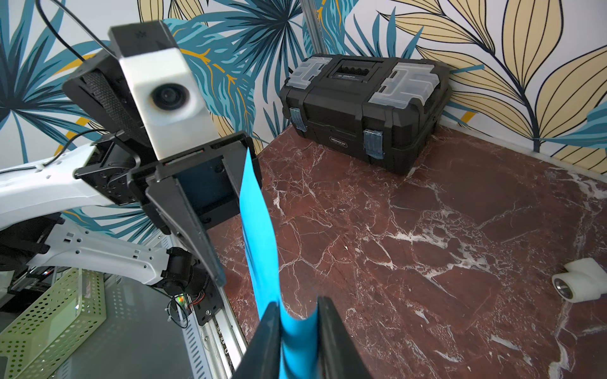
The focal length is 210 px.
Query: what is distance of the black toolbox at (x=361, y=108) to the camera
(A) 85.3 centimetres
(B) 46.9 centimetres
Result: B
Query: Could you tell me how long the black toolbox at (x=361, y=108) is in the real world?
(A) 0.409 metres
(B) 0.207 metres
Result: A
